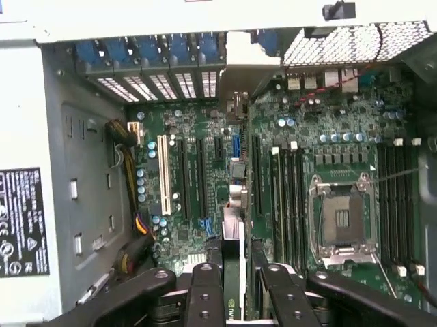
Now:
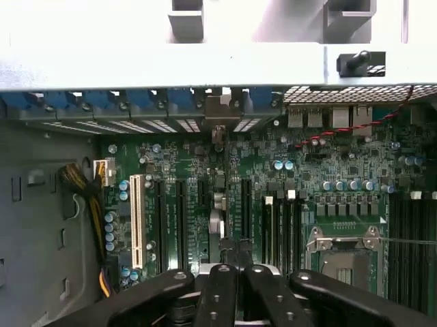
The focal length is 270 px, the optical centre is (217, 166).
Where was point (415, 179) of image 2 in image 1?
[398, 131]
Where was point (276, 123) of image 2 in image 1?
[278, 87]
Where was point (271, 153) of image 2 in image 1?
[275, 114]
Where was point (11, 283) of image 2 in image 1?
[82, 199]
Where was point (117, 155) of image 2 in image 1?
[145, 121]
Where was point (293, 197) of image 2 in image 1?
[295, 147]
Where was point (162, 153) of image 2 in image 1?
[182, 117]
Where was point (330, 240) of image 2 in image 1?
[328, 185]
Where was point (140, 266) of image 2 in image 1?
[168, 212]
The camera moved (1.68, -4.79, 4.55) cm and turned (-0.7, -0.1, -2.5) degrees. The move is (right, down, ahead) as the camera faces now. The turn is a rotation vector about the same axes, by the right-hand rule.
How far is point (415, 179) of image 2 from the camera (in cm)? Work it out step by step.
Match in image 1: (398, 131)
Lens distortion: small
Without the rotation = (398, 131) rotated by (0.7, 0.1, 2.5) degrees = (400, 136)
Disparity in y = 136 − 179 = -43 px
Pixels from centre = 136 − 166 = -30 px
Depth = (focal length × move down − pixels from centre × move ahead) / disparity = (270 × (-4.79) − (-30) × 4.55) / (-43) = (-1293.3 − (-136.5)) / (-43) = -1156.8 / (-43) = 26.9 cm
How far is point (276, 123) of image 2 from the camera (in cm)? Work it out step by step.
Match in image 1: (278, 87)
Lens distortion: small
Without the rotation = (278, 87) rotated by (0.7, 0.1, 2.5) degrees = (282, 86)
Disparity in y = 86 − 123 = -37 px
Pixels from centre = 86 − 166 = -80 px
Depth = (focal length × move down − pixels from centre × move ahead) / disparity = (270 × (-4.79) − (-80) × 4.55) / (-37) = (-1293.3 − (-364)) / (-37) = -929.3 / (-37) = 25.1 cm
